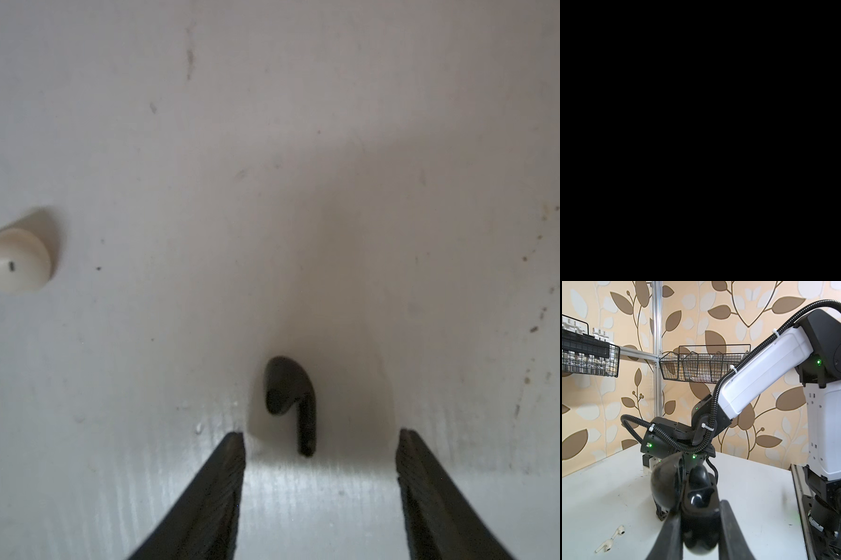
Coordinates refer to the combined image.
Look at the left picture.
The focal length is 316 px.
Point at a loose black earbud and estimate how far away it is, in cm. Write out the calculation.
Location: (291, 396)
Opposite edges: (265, 408), (315, 405)
Span in pixels = √((315 − 265)² + (408 − 405)²) = 50 px
Physical span ≈ 1.6 cm
Depth = focal length × physical span / span in pixels = 316 × 1.6 / 50 = 10.1 cm
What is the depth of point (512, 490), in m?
0.11
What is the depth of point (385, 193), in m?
0.10
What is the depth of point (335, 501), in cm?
10.7
